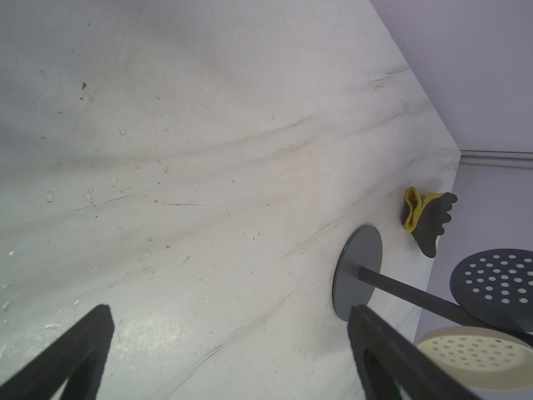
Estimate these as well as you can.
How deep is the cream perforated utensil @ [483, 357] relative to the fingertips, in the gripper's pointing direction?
roughly 9 centimeters
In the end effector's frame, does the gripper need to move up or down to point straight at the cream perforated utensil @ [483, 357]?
down
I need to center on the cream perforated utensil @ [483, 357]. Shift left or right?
right
